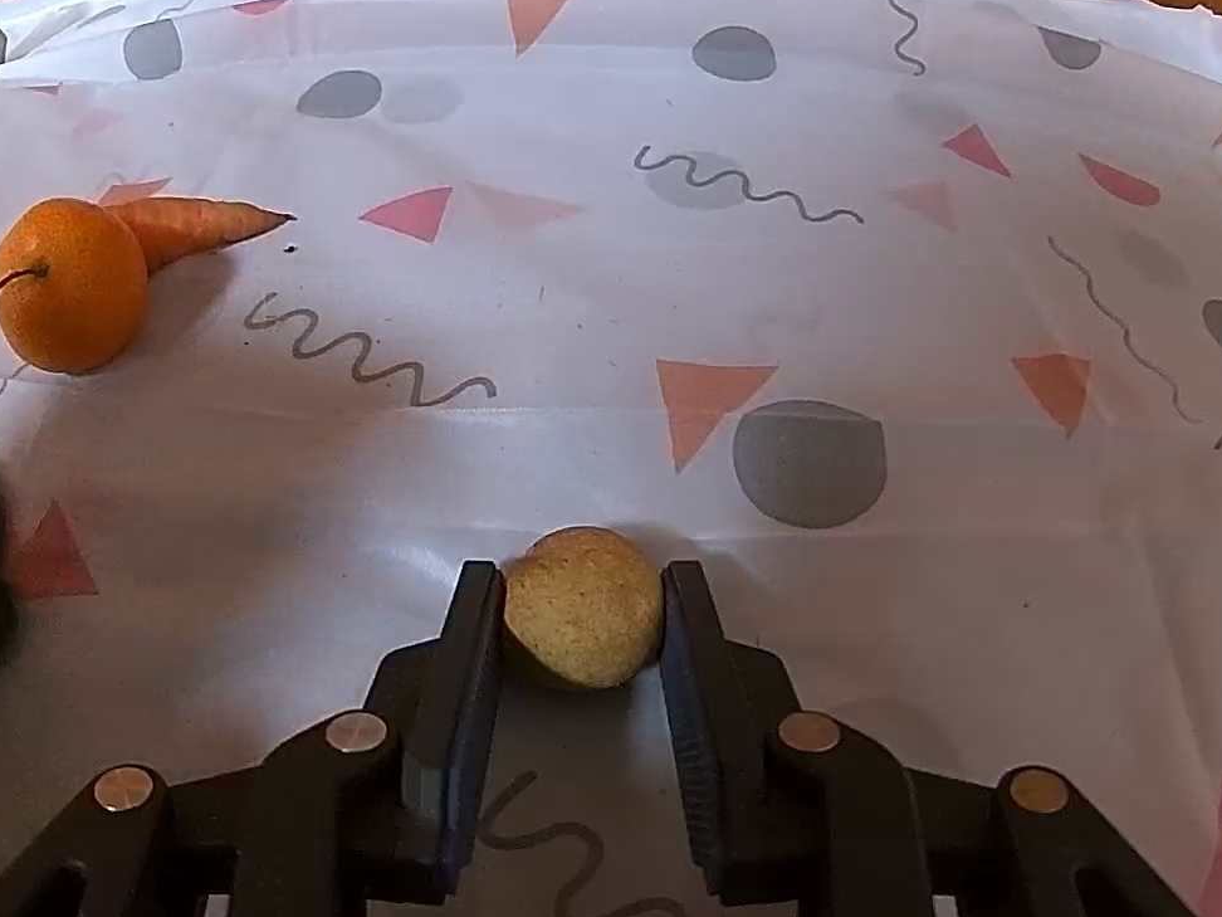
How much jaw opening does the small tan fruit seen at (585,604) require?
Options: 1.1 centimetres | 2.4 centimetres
2.4 centimetres
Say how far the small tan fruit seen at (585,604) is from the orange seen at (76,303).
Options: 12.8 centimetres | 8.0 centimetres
12.8 centimetres
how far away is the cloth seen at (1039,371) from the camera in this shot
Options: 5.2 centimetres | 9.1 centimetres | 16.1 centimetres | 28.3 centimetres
16.1 centimetres
